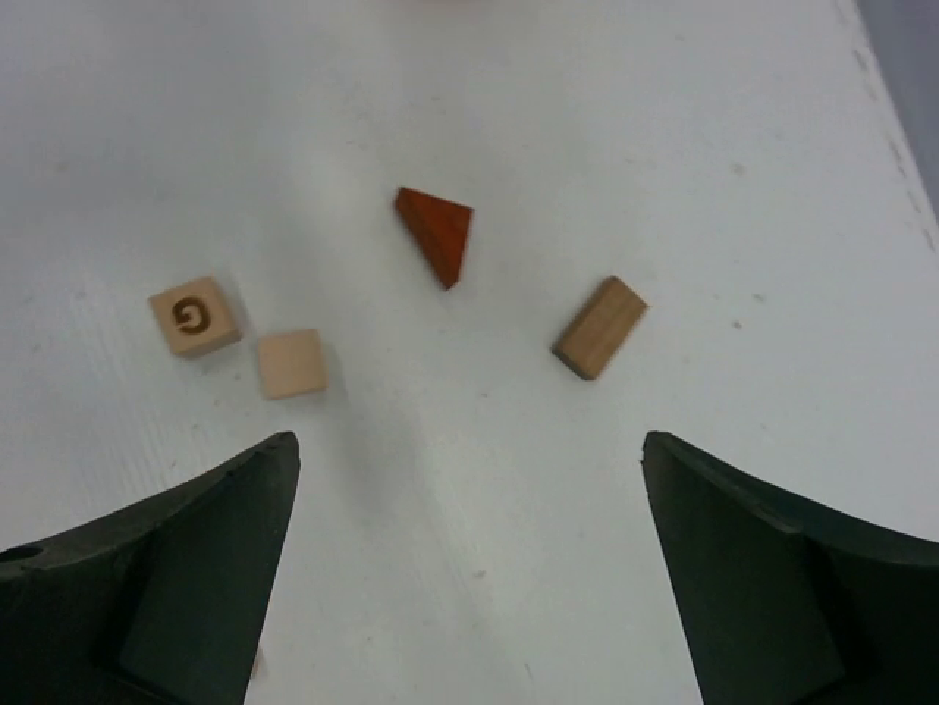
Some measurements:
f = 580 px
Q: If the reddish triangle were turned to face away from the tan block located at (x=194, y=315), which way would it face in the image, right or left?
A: Right.
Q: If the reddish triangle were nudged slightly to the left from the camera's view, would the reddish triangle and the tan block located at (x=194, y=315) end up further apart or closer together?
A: Closer together.
